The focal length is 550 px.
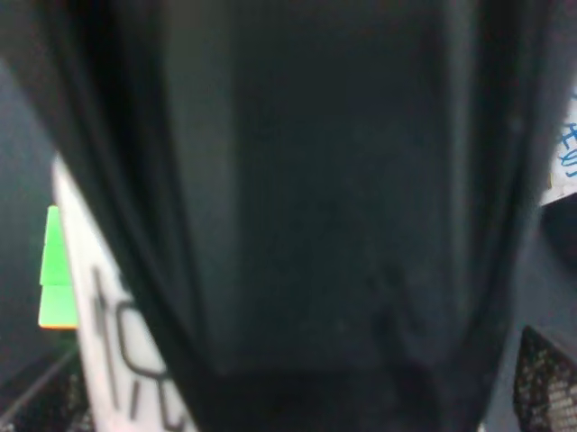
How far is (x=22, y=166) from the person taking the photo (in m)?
0.302

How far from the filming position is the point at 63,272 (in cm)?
25.4

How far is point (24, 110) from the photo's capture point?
0.309m

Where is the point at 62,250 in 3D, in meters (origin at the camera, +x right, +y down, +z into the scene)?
(-0.106, 0.016, 0.257)

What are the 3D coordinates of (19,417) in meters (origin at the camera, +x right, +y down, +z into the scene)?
(-0.045, 0.034, 0.093)

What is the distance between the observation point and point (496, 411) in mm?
313

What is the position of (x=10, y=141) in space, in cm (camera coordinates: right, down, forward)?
(-15.3, -4.1, 30.4)

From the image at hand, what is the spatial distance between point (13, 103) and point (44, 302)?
12.5 centimetres

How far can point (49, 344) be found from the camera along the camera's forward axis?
0.287 metres

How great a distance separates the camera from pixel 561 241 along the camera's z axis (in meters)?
0.346

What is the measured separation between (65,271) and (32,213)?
0.203 ft

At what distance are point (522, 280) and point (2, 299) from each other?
0.963 feet

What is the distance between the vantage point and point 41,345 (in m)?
0.285

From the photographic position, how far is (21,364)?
281 mm

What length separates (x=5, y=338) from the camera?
0.282 m
